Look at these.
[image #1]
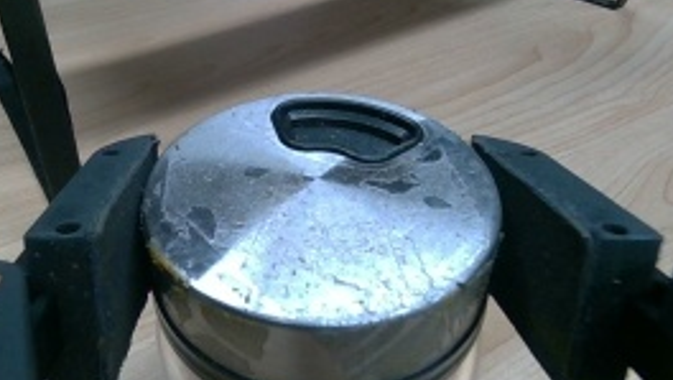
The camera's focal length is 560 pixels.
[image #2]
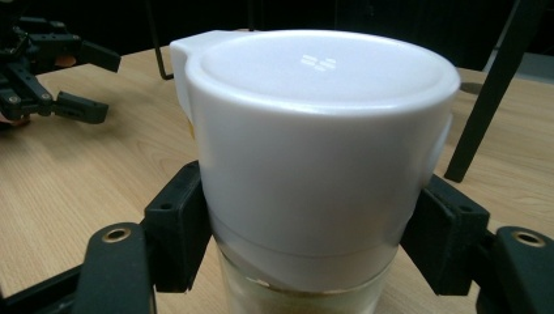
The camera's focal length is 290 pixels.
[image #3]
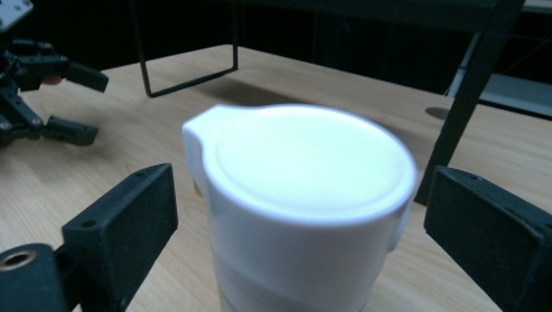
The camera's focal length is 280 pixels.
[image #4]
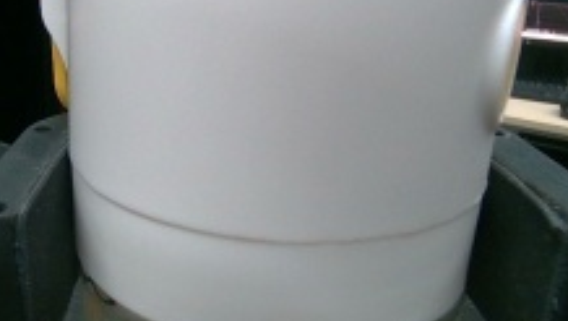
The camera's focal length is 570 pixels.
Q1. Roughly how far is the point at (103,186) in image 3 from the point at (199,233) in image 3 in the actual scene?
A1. Approx. 9.7 cm.

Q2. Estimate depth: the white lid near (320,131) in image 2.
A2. Approx. 5.0 cm.

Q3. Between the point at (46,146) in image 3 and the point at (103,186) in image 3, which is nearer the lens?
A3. The point at (103,186) in image 3.

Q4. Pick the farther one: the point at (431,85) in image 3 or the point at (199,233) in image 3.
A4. The point at (431,85) in image 3.

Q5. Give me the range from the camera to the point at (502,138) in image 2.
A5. Approx. 27.1 cm.

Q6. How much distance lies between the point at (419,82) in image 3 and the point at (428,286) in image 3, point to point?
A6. Approx. 165.2 cm.

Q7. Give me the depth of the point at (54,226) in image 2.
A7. Approx. 17.3 cm.

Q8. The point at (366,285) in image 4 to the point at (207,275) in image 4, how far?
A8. Approx. 1.8 cm.

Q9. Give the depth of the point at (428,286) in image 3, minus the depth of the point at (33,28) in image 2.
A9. -6.9 cm.

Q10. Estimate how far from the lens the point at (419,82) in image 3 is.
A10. Approx. 158.0 cm.

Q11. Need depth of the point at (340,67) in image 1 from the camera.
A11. Approx. 29.9 cm.

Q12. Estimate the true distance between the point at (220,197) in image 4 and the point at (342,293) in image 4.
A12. Approx. 1.9 cm.

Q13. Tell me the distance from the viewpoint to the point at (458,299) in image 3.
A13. Approx. 16.8 cm.

